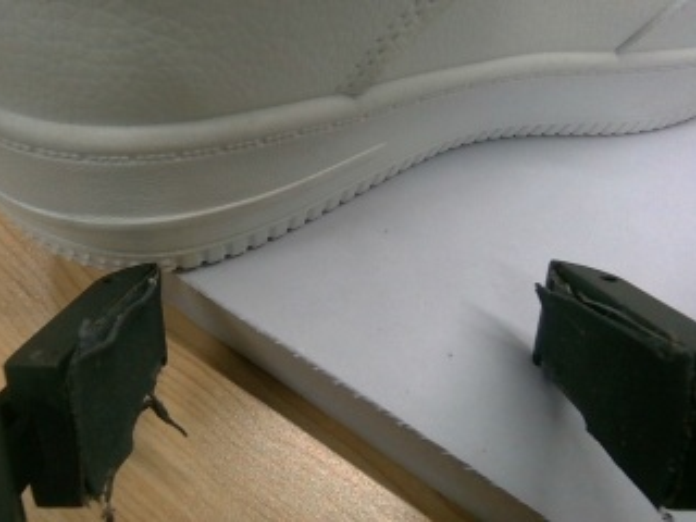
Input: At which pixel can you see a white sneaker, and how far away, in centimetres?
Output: (305, 120), 9 centimetres
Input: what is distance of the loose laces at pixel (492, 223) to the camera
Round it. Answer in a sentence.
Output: No loose laces in view, so I can't say.
